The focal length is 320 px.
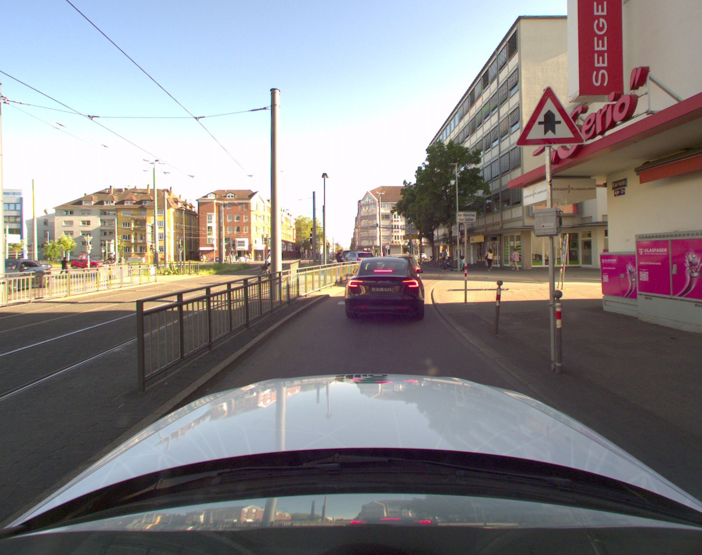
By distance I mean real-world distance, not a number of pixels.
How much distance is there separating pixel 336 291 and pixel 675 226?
9.30 meters

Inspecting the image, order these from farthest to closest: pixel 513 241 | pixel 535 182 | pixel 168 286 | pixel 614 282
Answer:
1. pixel 513 241
2. pixel 168 286
3. pixel 535 182
4. pixel 614 282

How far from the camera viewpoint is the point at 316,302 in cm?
972

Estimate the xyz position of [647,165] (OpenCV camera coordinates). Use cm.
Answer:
(593, -222, 616)

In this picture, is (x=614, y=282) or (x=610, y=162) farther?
(x=614, y=282)

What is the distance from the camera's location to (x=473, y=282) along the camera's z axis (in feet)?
51.3

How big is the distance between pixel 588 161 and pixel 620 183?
4.30 ft

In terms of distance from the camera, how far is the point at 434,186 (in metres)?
27.0

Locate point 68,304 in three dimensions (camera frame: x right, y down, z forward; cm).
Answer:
(-859, 79, 1009)

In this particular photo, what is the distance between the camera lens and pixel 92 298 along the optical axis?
11377mm

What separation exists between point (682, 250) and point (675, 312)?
3.66 ft

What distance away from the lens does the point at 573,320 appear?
6657 mm

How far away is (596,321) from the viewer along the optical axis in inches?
253

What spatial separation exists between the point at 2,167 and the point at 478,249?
35.9 metres

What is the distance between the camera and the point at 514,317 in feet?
23.4

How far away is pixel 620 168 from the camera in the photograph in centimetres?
718

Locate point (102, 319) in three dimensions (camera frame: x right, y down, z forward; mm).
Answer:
(-5604, 916, 7487)

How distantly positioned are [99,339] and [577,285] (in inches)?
659

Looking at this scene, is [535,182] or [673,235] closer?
[673,235]

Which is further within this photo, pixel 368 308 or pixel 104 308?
pixel 104 308

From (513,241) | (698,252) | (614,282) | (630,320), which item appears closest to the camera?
(698,252)

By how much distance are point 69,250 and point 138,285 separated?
75048 millimetres

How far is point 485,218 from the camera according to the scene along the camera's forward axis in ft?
106
